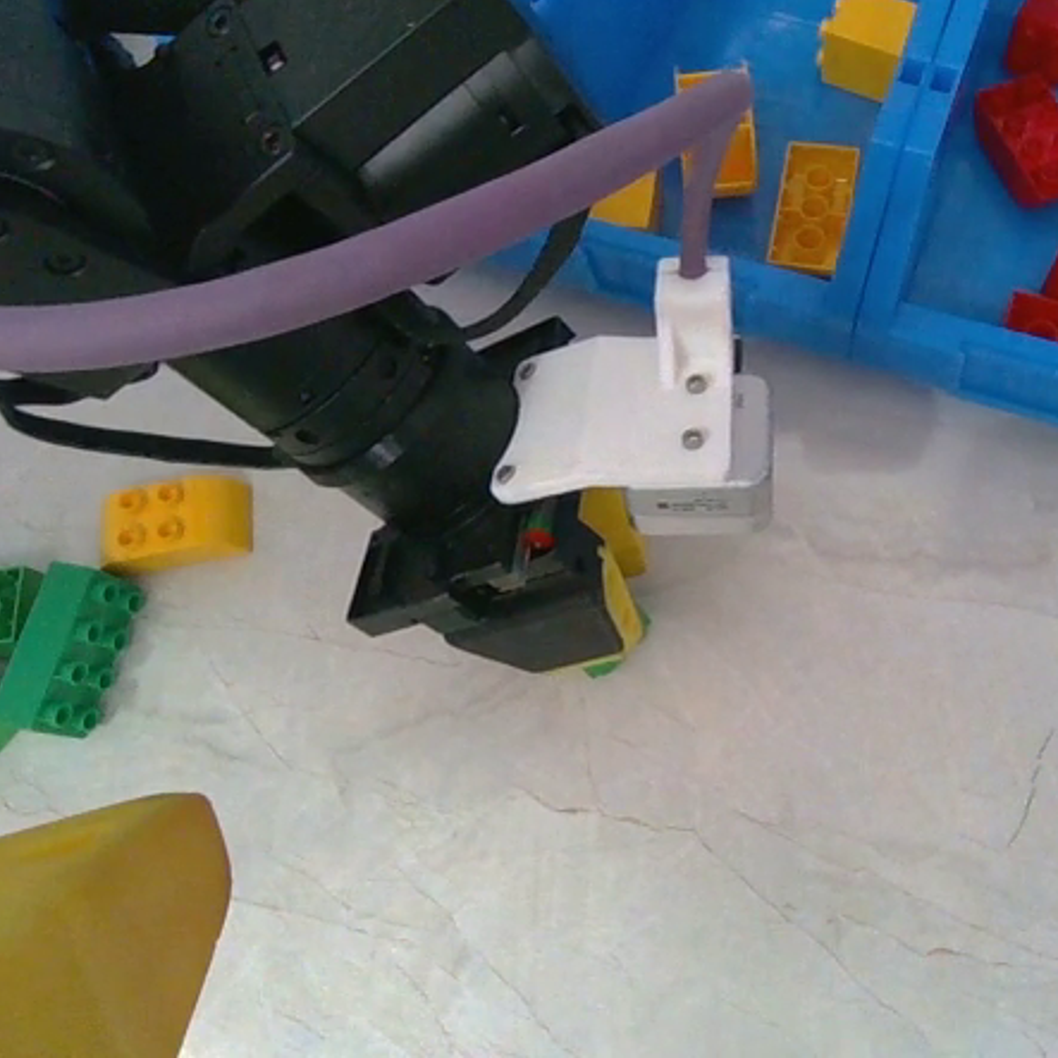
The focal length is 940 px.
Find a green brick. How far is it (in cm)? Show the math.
Location: (65, 665)
Opposite edges: (39, 728), (102, 574)
Apparent span = √((102 − 39)² + (728 − 574)²) = 166 px
Physical span ≈ 6.1 cm
Distance from the camera = focal length × physical span / apparent span = 940 × 6.1 / 166 = 34.5 cm
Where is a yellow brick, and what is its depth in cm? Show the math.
Location: (182, 521)
Opposite edges: (169, 480), (183, 565)
Apparent span = √((183 − 169)² + (565 − 480)²) = 86 px
Physical span ≈ 3.6 cm
Distance from the camera = focal length × physical span / apparent span = 940 × 3.6 / 86 = 39.3 cm
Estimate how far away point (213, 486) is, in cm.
39.0
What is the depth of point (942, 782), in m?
0.341
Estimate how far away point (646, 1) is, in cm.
43.3
